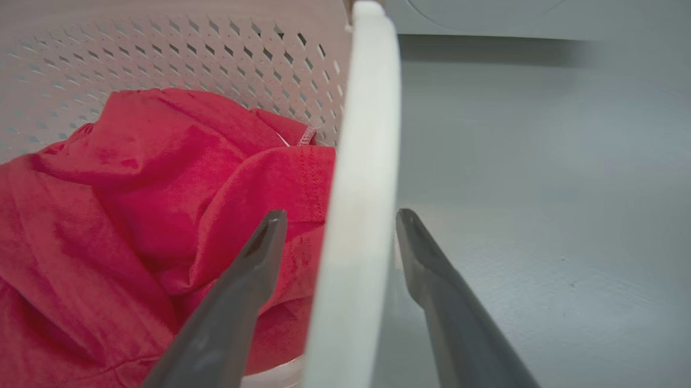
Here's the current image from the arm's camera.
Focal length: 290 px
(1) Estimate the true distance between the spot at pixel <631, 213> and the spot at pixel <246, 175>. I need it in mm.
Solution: Approx. 240 mm
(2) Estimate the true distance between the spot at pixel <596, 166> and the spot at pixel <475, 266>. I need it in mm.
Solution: Approx. 111 mm
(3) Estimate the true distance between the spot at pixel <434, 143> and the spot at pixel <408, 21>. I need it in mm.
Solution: Approx. 92 mm
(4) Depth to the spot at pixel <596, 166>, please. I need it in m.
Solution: Approx. 0.196 m
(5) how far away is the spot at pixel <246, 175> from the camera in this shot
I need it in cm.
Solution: Approx. 13.7 cm
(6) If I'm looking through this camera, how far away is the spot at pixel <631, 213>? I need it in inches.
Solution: Approx. 7.2 in
